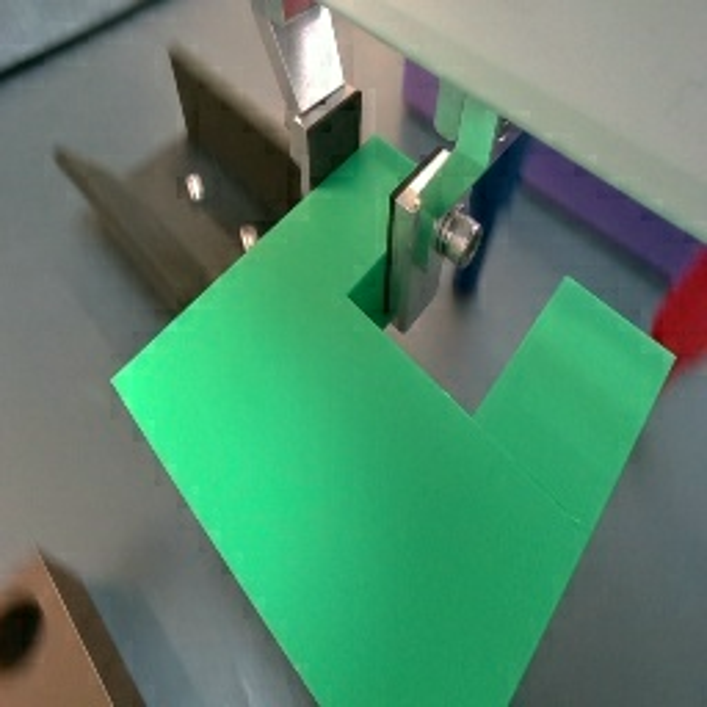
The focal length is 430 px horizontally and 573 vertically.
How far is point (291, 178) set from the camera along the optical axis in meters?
0.23

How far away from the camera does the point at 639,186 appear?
0.205 feet

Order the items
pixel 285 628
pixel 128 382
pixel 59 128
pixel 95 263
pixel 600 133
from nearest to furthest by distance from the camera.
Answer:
pixel 600 133
pixel 285 628
pixel 128 382
pixel 95 263
pixel 59 128

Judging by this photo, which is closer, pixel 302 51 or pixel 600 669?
pixel 302 51

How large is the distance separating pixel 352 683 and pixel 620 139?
0.09 m

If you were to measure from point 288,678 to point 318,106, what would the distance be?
0.499 ft

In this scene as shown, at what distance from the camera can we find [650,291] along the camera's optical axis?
0.810ft

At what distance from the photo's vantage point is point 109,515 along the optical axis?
18.5 cm

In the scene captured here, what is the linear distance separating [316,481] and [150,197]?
21.7cm

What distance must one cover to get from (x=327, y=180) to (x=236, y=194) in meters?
0.14

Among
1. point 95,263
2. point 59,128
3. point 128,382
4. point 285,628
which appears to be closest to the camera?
point 285,628

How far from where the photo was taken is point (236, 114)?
0.24 m

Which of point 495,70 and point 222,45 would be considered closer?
point 495,70

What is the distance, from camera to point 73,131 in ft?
0.99

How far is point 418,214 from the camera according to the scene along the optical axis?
11.4 cm

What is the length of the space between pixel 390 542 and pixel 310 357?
42mm

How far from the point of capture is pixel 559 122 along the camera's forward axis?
0.07m

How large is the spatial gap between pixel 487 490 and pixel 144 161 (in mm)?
268

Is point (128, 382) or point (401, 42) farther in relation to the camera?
point (128, 382)

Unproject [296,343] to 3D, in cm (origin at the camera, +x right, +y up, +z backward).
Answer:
(-1.3, 0.2, -11.9)

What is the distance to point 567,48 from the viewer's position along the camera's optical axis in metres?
0.06

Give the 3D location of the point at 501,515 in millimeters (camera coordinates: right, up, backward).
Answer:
(35, -28, -97)

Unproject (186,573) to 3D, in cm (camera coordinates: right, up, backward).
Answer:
(-6.5, -6.8, -17.5)
